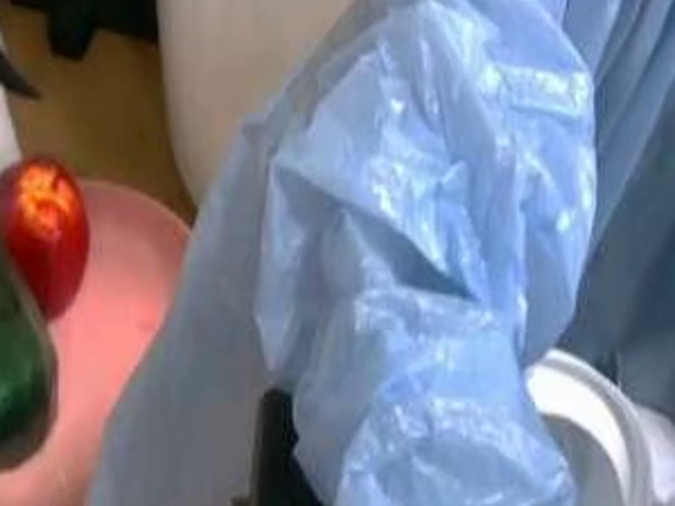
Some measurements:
From where the picture was taken, the spot at (102, 339) is about 47.6 cm away.
As the crow flies, the spot at (28, 294) to the spot at (281, 53) is 17.7 cm.
The range from the camera to the spot at (28, 294) is 41.0 cm.
The distance between the lens and the spot at (154, 204) is 50.6 cm.
From where the picture was taken, the spot at (145, 73) is about 61.9 cm away.
The distance between the lens and the spot at (80, 202) is 46.2 cm.
The depth of the spot at (193, 159) is 52.8 cm.
Taking depth into account, the spot at (102, 339) and the spot at (193, 159) are 11.8 cm apart.
